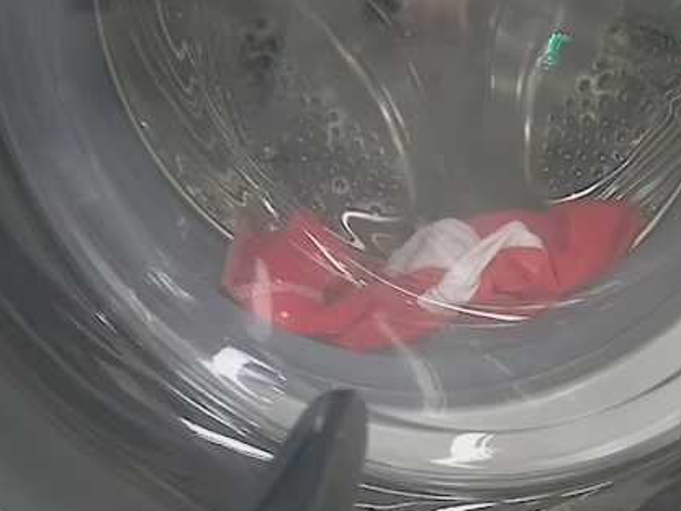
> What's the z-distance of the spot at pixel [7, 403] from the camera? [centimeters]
The distance between the lens and the spot at pixel [7, 403] is 35.5 cm.
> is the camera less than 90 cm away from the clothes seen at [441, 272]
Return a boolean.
true
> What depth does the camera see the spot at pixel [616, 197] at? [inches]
The camera is separated from the spot at pixel [616, 197] by 15.2 in.
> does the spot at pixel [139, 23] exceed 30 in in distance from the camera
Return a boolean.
false
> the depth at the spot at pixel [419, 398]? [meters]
The depth of the spot at pixel [419, 398] is 0.371 m.
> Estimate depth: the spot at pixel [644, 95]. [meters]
The z-distance from the camera to the spot at pixel [644, 95] is 0.359 m.
